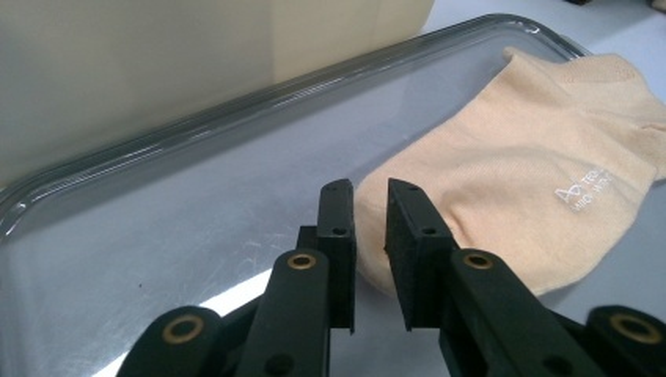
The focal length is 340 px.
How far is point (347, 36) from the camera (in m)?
0.165
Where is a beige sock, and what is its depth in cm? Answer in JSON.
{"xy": [534, 170], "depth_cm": 12.0}
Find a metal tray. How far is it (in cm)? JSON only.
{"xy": [148, 230], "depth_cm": 12.5}
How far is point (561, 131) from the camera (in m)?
0.157
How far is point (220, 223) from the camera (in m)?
0.128
